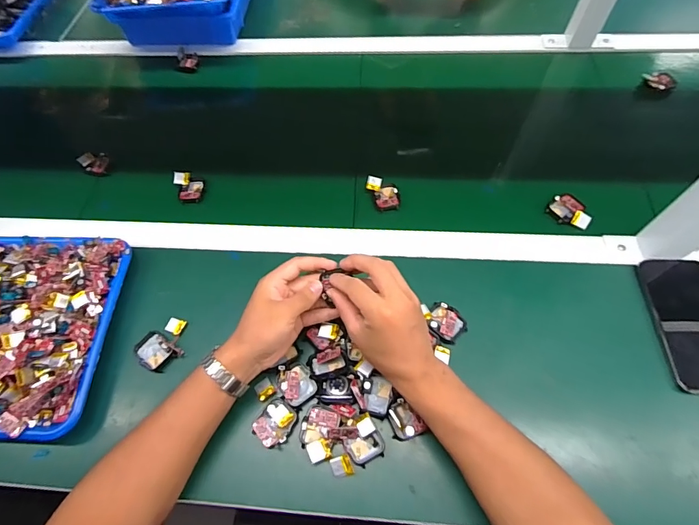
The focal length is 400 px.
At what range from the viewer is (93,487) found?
0.346 metres

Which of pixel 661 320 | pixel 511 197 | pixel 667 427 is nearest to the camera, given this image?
pixel 667 427

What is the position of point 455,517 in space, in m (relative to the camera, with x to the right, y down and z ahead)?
(0.102, 0.247, 0.394)

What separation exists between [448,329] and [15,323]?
19.86 inches

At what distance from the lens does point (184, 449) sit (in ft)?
1.245

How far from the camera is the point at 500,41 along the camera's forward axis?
74.8cm

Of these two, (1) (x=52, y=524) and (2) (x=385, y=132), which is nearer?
(1) (x=52, y=524)

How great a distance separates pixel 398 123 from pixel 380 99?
0.293 ft

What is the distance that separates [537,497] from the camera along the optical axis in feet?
1.107

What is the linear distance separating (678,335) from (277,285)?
0.449m

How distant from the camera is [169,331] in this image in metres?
0.476

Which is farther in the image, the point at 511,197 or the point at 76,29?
the point at 76,29

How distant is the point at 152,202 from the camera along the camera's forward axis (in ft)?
1.839

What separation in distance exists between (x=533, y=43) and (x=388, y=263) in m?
0.587

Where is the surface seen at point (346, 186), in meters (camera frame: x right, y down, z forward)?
(-0.005, -0.112, 0.595)

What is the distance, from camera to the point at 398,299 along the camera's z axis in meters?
0.380

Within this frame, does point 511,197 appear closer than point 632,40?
Yes

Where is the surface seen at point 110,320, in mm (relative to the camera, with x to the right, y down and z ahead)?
(-287, 69, 463)

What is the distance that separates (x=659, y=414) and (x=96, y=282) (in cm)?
65.7

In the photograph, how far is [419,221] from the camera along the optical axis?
21.97 inches

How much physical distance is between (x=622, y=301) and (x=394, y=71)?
0.664 metres

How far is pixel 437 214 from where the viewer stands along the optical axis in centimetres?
55.0

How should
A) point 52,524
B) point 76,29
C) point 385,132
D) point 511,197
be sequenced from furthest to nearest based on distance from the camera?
1. point 385,132
2. point 76,29
3. point 511,197
4. point 52,524
